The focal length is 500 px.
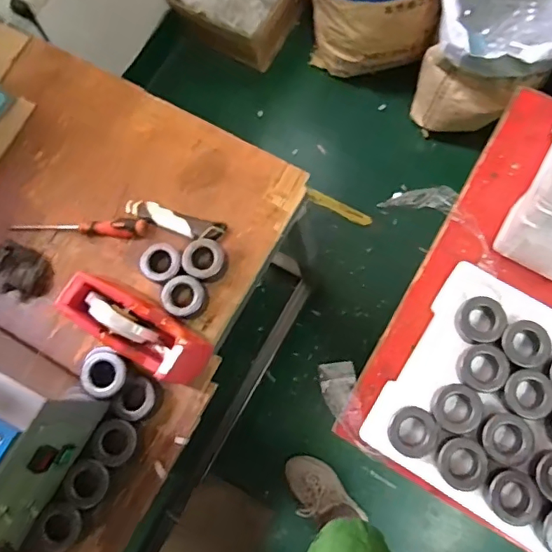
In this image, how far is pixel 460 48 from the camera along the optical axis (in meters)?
1.124

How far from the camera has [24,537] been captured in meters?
0.695

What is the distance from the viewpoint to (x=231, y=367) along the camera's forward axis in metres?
1.310

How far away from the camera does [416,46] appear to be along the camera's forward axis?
1.342 m

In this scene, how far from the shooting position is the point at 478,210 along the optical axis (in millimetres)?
700

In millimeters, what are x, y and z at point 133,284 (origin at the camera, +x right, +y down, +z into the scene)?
(-217, 13, 796)

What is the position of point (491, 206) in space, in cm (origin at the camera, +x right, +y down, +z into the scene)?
(31.6, -10.2, 69.5)

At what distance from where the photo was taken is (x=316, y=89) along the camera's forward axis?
153.3 cm

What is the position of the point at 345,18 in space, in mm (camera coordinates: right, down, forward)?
(184, -669, 1268)

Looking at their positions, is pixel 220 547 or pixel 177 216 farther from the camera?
pixel 220 547

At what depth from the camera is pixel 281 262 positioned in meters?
1.327

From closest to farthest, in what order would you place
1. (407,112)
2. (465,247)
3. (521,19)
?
(465,247)
(521,19)
(407,112)

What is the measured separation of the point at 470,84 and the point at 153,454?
3.709 feet

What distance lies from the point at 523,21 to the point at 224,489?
4.622ft

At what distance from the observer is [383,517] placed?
1.341 m

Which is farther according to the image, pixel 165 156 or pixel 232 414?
pixel 232 414

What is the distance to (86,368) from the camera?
700mm

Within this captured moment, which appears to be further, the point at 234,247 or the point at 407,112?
the point at 407,112

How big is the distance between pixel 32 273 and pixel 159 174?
0.796 feet

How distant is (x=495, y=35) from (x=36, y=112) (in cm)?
107.5

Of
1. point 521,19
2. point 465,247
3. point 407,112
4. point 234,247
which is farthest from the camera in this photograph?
point 407,112

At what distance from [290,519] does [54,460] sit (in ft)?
2.690

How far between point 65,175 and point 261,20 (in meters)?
0.871
